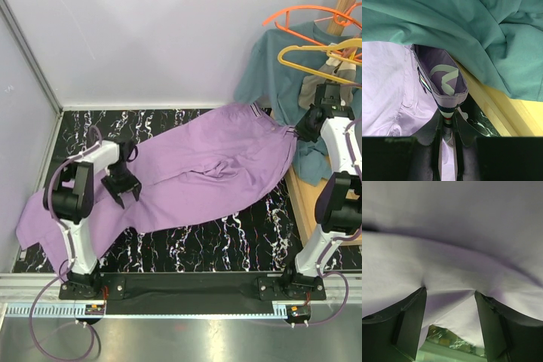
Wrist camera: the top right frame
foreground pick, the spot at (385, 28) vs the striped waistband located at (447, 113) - The striped waistband located at (447, 113).
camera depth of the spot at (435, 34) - 21 centimetres.
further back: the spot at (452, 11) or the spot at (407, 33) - The spot at (452, 11).
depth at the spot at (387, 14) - 18 centimetres.
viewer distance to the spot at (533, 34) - 21 centimetres.
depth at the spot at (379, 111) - 36 centimetres.
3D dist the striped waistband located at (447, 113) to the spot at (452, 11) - 19 centimetres.
